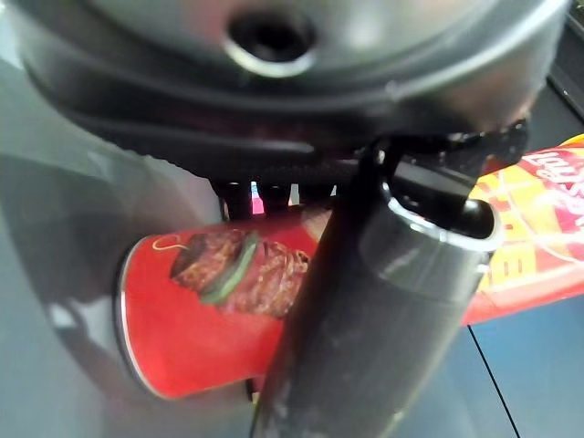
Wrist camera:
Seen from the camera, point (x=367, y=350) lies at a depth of 67 mm.
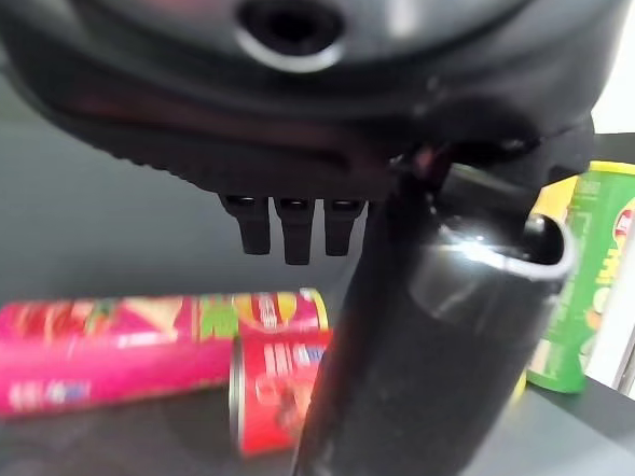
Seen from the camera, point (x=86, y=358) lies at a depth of 203 mm.
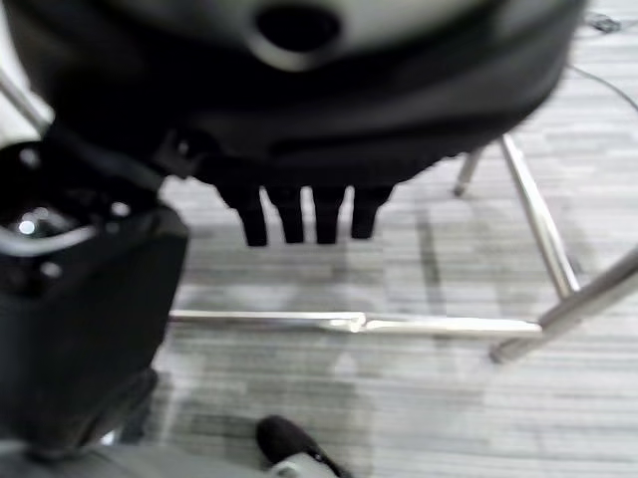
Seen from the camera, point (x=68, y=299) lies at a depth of 57 mm.
